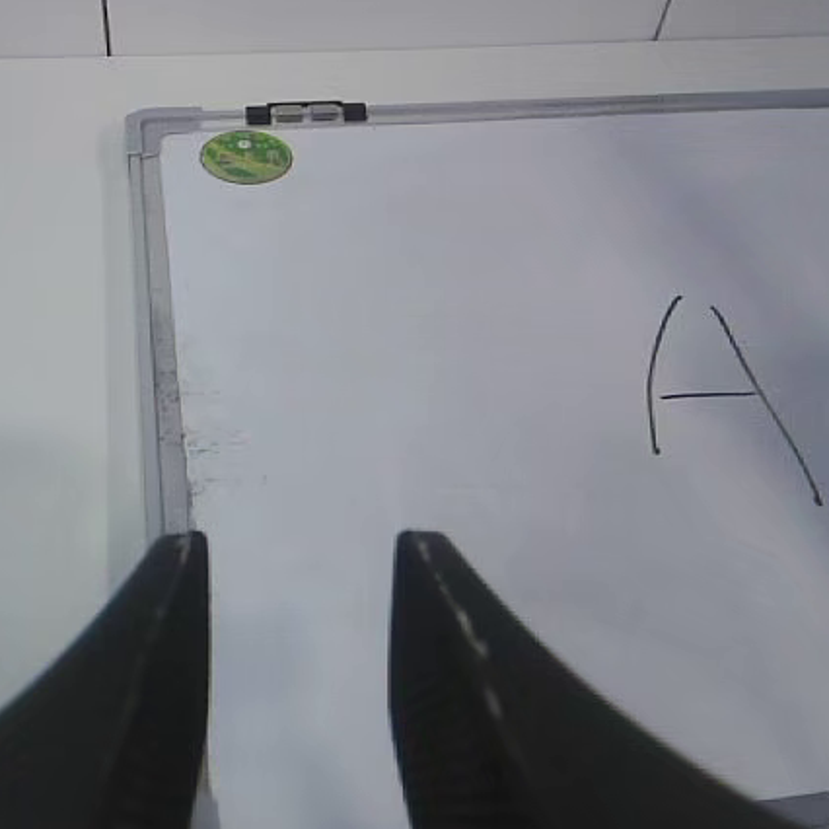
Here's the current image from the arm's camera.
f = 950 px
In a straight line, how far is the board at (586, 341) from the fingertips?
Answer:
The fingertips are 384 millimetres from the board at (586, 341).
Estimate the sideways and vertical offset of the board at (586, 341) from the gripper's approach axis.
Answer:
The in-plane displacement from the gripper axis to the board at (586, 341) amounts to 145 millimetres to the right and 90 millimetres down.
